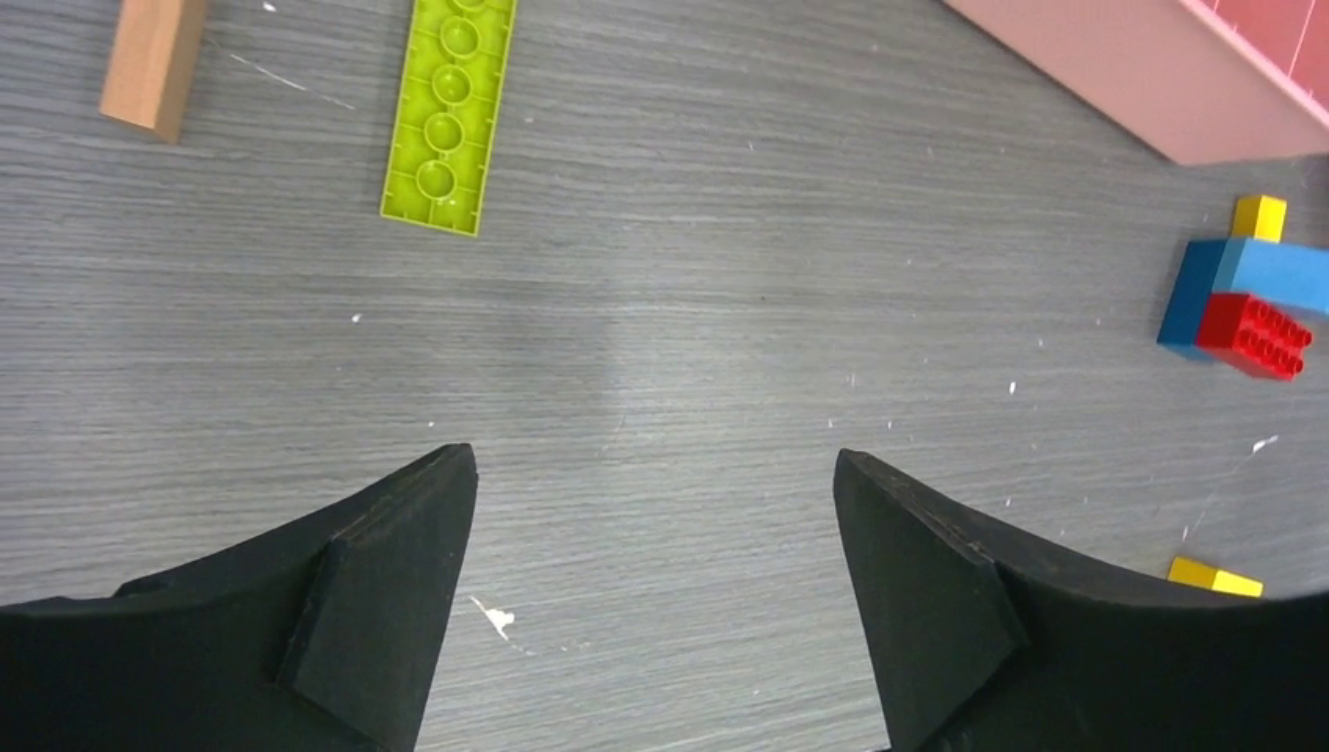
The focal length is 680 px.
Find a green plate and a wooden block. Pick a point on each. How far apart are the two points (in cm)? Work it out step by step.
Green plate: at (450, 110), depth ≈ 23.0 cm
Wooden block: at (151, 63), depth ≈ 18.6 cm
Offset in the image plane ≈ 7.0 cm
Depth offset = 23.0 - 18.6 = 4.4 cm
Straight-line distance = sqrt(offset in the image plane^2 + depth offset^2) = sqrt(7.0^2 + 4.4^2) = 8.3 cm
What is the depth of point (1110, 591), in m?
0.069
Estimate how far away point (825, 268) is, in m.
0.304
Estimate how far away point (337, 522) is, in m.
0.097
